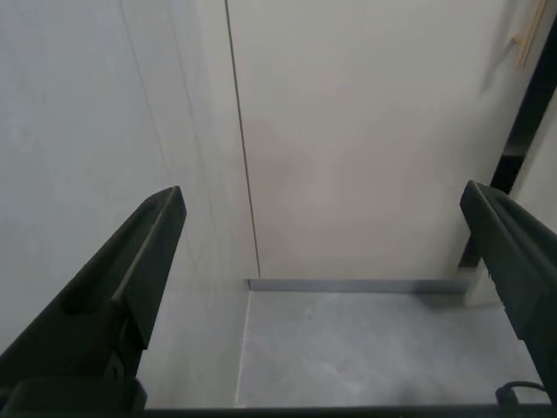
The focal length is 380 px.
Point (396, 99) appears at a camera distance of 49.9 centimetres.
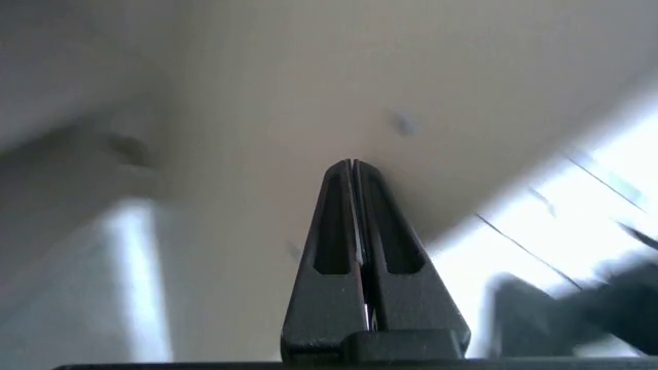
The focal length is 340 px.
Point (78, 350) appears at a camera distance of 53.6 centimetres.
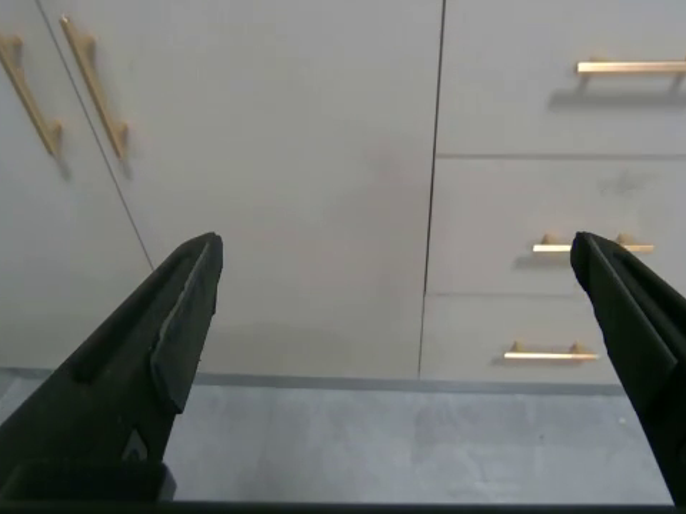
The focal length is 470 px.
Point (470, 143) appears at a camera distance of 49.3 centimetres.
